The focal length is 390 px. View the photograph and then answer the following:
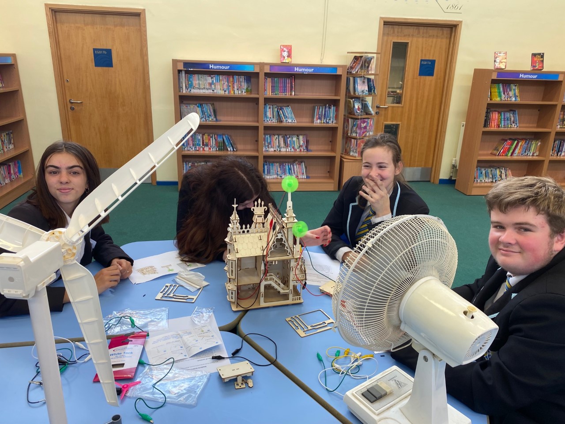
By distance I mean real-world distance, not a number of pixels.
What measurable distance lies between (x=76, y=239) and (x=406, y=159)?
5.56 metres

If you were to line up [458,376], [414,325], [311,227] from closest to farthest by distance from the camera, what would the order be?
[414,325], [458,376], [311,227]

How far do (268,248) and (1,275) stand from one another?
0.91 m

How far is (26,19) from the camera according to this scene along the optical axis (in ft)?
15.0

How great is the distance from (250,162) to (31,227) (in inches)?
59.1

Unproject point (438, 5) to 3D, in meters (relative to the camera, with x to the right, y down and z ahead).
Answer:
(2.05, -2.72, 5.09)

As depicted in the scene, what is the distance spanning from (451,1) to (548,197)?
16.5 ft

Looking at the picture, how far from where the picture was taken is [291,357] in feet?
4.19

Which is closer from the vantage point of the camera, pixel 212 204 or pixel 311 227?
pixel 212 204

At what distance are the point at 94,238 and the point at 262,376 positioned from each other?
125 centimetres

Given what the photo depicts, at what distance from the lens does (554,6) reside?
529 centimetres

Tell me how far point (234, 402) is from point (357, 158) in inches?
174

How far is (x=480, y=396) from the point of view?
1067mm

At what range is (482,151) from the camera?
5.58m

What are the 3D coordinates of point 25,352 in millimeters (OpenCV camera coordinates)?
(-838, 459, 1261)

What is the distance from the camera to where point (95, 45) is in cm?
485

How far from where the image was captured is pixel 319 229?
188cm

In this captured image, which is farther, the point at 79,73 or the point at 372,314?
the point at 79,73

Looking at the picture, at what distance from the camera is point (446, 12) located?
5.14 meters

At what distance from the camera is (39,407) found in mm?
1067

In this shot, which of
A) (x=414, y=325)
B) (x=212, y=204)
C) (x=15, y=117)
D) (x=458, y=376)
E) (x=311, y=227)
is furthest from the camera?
(x=15, y=117)

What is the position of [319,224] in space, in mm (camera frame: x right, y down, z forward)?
(391, 129, 4102)

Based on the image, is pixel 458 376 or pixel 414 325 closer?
pixel 414 325
